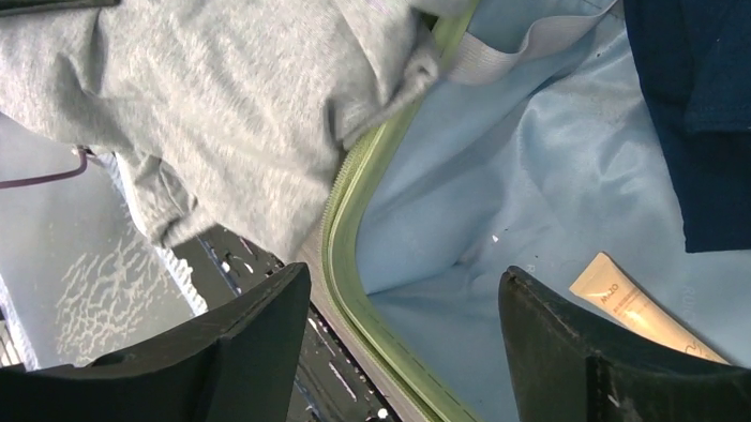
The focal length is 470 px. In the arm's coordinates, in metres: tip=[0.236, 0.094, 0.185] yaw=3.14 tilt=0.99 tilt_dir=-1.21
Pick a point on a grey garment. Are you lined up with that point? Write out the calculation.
Grey garment: at (224, 78)
Where the gripper would land if it went straight down: (532, 252)
Offset right in the image ≈ -0.117 m
Offset up in the image ≈ 0.091 m
Image right, in the arm's axes = (cos(yaw), sin(yaw)) = (cos(3.14), sin(3.14)) = (-1.000, 0.002)
Image up, in the arm's axes = (-sin(yaw), cos(yaw)) = (-0.002, -1.000)
Move = offset right × image right + offset up × image up = -0.117 × (-1.000, 0.002) + 0.091 × (-0.002, -1.000) = (0.117, -0.091) m
Goal = tip + move = (0.236, 0.094) + (0.117, -0.091) = (0.353, 0.003) m
Distance to move = √(0.117² + (-0.091)²) = 0.148 m
Lined up (within 0.02 m)? 0.148 ≥ 0.02, so no
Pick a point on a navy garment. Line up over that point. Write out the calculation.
Navy garment: at (748, 25)
Where the gripper would land if it went straight down: (532, 252)
Offset right in the image ≈ 0.109 m
Offset up in the image ≈ 0.101 m
Image right, in the arm's axes = (cos(yaw), sin(yaw)) = (cos(3.14), sin(3.14)) = (-1.000, 0.002)
Image up, in the arm's axes = (-sin(yaw), cos(yaw)) = (-0.002, -1.000)
Move = offset right × image right + offset up × image up = 0.109 × (-1.000, 0.002) + 0.101 × (-0.002, -1.000) = (-0.109, -0.101) m
Goal = tip + move = (0.236, 0.094) + (-0.109, -0.101) = (0.127, -0.007) m
Distance to move = √((-0.109)² + (-0.101)²) = 0.149 m
Already lined up (within 0.02 m)? 0.149 ≥ 0.02, so no
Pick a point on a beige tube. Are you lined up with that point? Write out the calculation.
Beige tube: at (603, 285)
Where the gripper would land if it went straight down: (532, 252)
Offset right in the image ≈ 0.043 m
Offset up in the image ≈ -0.019 m
Image right, in the arm's axes = (cos(yaw), sin(yaw)) = (cos(3.14), sin(3.14)) = (-1.000, 0.002)
Image up, in the arm's axes = (-sin(yaw), cos(yaw)) = (-0.002, -1.000)
Move = offset right × image right + offset up × image up = 0.043 × (-1.000, 0.002) + (-0.019) × (-0.002, -1.000) = (-0.043, 0.019) m
Goal = tip + move = (0.236, 0.094) + (-0.043, 0.019) = (0.193, 0.113) m
Distance to move = √((-0.043)² + 0.019²) = 0.047 m
Lined up (within 0.02 m)? 0.047 ≥ 0.02, so no
